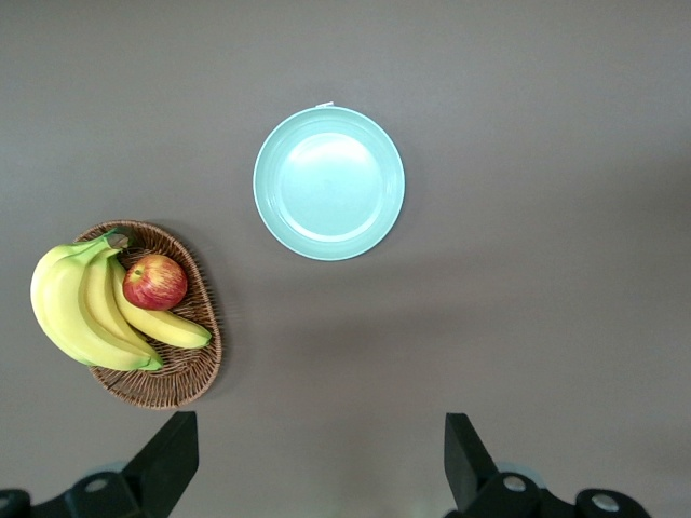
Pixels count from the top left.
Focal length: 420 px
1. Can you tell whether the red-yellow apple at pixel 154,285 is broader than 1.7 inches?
yes
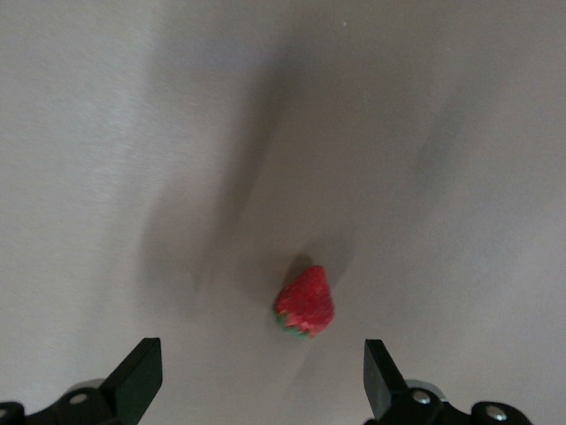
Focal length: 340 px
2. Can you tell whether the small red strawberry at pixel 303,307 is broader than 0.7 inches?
yes
